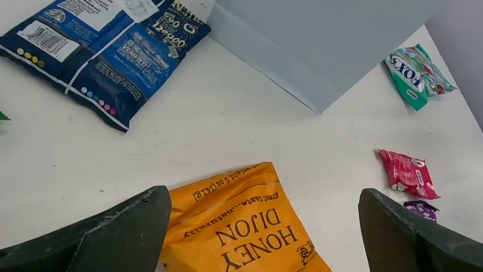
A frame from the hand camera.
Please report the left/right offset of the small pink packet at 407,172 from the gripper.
Roughly 21.1 cm right.
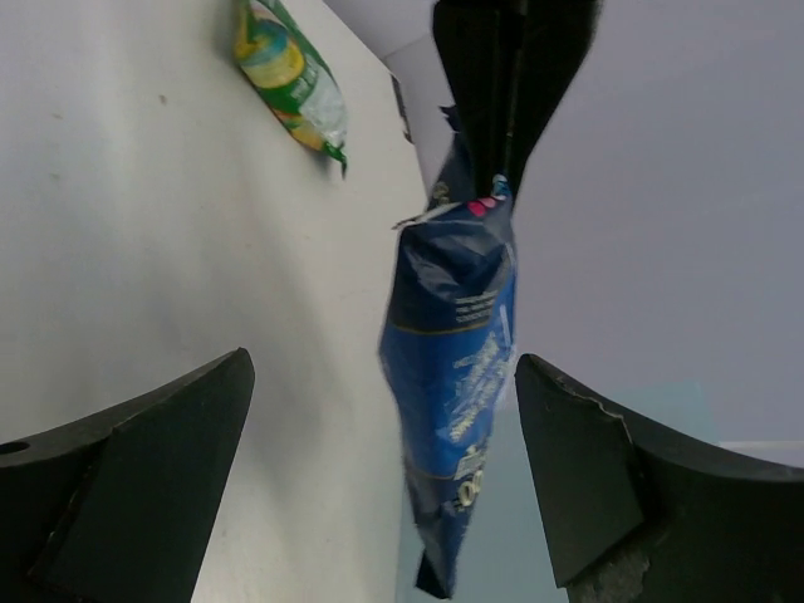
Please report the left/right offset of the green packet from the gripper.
Roughly 9.4 cm left.
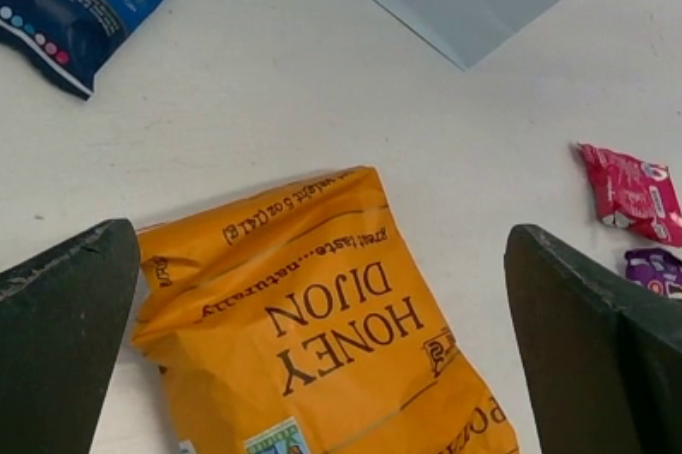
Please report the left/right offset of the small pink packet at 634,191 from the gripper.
Roughly 23.4 cm right.
